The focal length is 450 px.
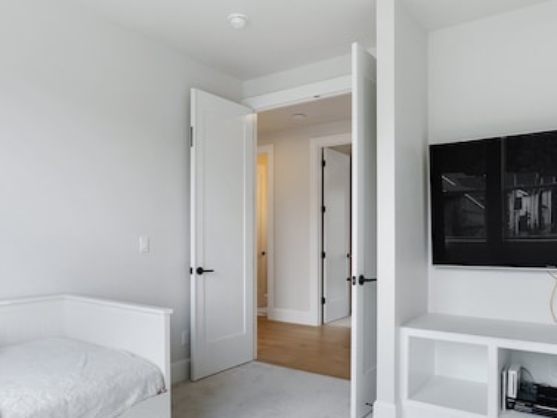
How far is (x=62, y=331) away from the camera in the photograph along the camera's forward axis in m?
2.56

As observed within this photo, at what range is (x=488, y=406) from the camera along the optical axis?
2.29 m

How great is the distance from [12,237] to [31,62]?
99cm

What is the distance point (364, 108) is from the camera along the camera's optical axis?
2751mm

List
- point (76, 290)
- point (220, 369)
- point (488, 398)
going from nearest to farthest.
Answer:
point (488, 398), point (76, 290), point (220, 369)

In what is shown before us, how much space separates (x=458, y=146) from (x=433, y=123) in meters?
0.37

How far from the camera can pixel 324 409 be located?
2785mm

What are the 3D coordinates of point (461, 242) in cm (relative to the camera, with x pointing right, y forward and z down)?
(115, 279, 22)

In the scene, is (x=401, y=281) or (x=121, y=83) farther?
(x=121, y=83)

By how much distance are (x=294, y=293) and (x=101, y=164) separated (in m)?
3.42

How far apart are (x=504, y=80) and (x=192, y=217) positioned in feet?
7.72

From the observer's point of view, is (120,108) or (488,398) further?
(120,108)

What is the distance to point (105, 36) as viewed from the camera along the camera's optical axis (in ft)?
9.87

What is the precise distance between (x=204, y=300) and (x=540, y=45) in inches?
113

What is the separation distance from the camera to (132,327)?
84.8 inches

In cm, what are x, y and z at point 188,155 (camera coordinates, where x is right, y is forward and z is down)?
(-71, 357, -41)

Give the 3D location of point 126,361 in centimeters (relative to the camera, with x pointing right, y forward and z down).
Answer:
(-69, 200, 70)

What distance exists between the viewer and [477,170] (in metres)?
2.74

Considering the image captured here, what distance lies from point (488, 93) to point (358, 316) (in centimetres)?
168

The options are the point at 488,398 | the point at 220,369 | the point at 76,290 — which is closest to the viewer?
the point at 488,398

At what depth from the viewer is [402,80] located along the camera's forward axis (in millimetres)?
2754

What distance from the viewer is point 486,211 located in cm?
270
